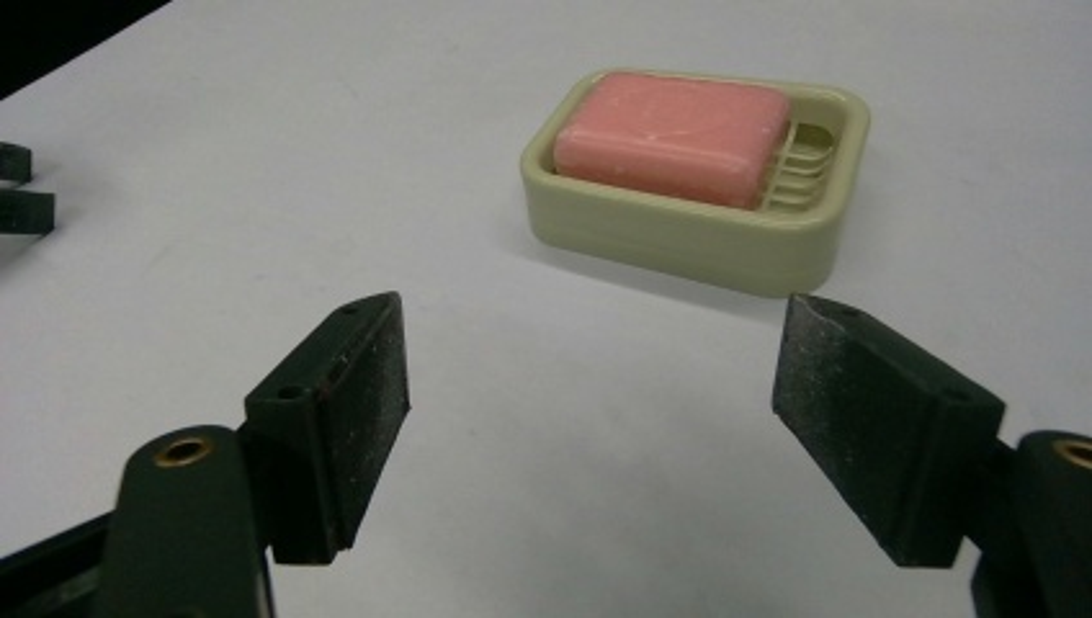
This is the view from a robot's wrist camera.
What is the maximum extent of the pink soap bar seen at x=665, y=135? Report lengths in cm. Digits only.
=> 7.4
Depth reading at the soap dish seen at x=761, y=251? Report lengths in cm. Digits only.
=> 18.7
